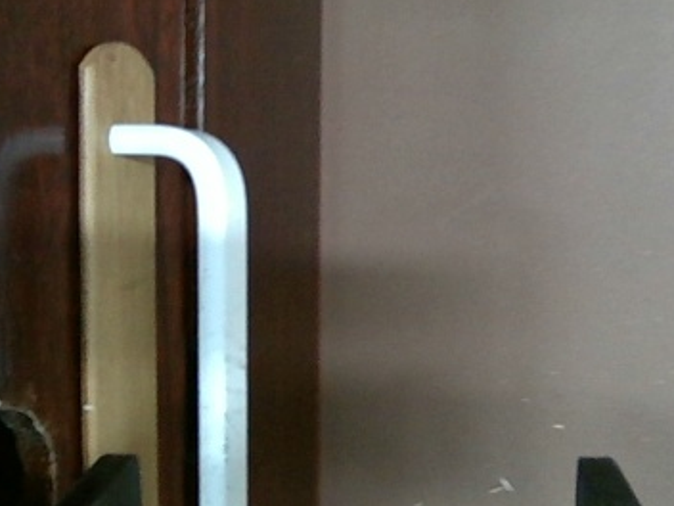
1. The pale strip near (115, 324) is how far from the camera?
A. 18.6 centimeters
B. 8.6 centimeters
C. 40.2 centimeters
A
2. Compare the handle near (223, 380) with pixel (607, 229): which one is closer to the camera?
A. the handle near (223, 380)
B. pixel (607, 229)
A
3. Distance, the pale strip near (115, 324) to the handle near (223, 380)?
A. 0.9 centimeters
B. 3.0 centimeters
C. 0.5 centimeters
D. 1.6 centimeters
B
4. In three-dimensional space, how far apart are pixel (334, 497) and pixel (280, 87)?
A. 10.5 centimeters
B. 18.8 centimeters
C. 33.6 centimeters
B
5. how far is pixel (653, 69) from pixel (4, 267) in real life
A. 37.9 centimeters
B. 24.3 centimeters
B
